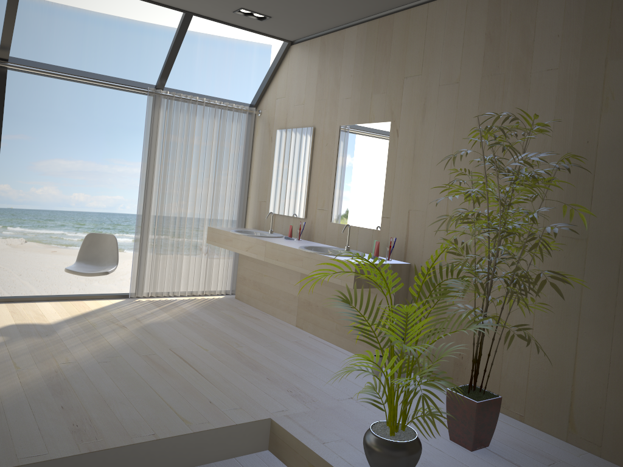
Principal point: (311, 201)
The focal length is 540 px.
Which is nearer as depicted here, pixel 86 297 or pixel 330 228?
pixel 330 228

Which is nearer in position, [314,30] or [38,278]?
[314,30]

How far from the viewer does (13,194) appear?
45.2ft

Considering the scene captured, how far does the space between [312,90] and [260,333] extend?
91.2 inches

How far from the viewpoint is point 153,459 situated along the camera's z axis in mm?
2517

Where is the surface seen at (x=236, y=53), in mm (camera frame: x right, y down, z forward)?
(-2189, -4332, 15819)

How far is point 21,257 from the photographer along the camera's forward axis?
1397cm

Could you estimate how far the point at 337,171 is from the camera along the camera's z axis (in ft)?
15.7

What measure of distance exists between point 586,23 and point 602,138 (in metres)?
0.67

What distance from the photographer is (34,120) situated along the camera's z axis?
1394cm

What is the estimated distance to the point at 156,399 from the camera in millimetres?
2982

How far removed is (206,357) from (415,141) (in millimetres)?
2180

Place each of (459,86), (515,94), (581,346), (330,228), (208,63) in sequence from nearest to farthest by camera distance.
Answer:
(581,346), (515,94), (459,86), (330,228), (208,63)

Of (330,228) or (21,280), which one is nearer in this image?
(330,228)

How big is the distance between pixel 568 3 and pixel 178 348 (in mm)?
3414

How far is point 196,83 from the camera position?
15524mm

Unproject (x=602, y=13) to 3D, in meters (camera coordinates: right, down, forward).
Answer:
(1.59, -1.03, 2.95)

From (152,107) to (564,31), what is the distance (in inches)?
146

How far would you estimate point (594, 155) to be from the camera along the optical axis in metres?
2.93

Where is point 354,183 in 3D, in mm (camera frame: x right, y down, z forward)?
(365, -152, 4577)

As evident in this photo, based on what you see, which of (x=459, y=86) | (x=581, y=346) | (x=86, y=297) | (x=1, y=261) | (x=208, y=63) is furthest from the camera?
(x=208, y=63)

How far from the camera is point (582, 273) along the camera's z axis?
2.94 metres

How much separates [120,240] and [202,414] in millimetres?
13059
